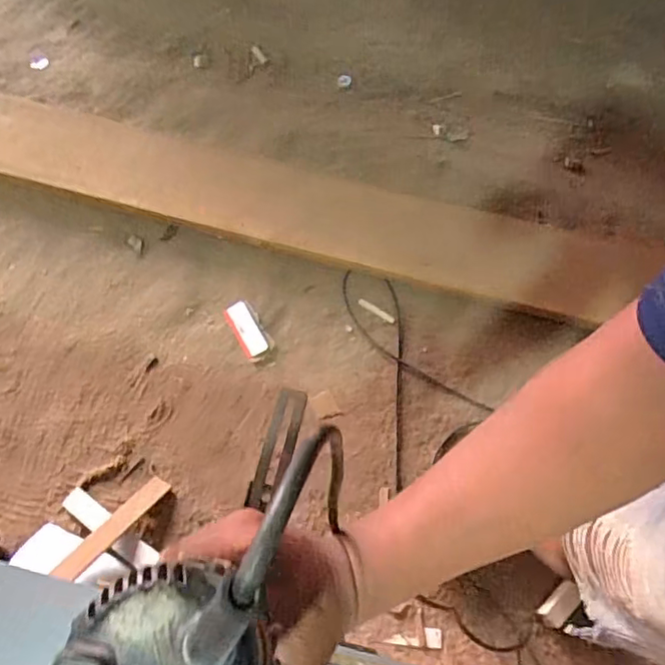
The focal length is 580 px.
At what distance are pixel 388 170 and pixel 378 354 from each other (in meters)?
0.543

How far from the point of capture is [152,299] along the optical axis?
1.492 metres

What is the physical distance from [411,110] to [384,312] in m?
0.665

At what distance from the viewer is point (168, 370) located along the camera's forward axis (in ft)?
4.712

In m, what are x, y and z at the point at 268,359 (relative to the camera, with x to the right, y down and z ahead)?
(-0.160, 0.067, 1.451)

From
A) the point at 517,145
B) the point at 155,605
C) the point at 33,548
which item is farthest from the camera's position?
the point at 517,145

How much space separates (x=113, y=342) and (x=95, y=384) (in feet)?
0.371

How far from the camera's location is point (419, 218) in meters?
1.553

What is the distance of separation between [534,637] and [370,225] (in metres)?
1.052

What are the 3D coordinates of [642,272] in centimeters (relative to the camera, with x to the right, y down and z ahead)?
(86.6, -16.6, 161.4)

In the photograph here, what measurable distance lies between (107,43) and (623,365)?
2.237 m

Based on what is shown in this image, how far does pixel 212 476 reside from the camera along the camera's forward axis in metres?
1.319

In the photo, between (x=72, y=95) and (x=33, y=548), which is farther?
(x=72, y=95)

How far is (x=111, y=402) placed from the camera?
139.1cm

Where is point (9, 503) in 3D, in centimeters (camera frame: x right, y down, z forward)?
(-71.1, 37.6, 127.1)

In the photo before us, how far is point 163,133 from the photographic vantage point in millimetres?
1596

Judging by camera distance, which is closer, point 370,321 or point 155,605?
point 155,605

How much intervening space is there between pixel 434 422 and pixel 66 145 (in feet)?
4.021

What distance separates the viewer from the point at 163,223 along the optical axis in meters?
1.580

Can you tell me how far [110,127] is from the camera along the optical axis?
1563mm

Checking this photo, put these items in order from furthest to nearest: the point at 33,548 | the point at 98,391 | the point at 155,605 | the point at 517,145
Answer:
the point at 517,145 → the point at 98,391 → the point at 33,548 → the point at 155,605

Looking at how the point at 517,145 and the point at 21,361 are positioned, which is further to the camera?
the point at 517,145

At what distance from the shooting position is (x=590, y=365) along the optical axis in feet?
1.145
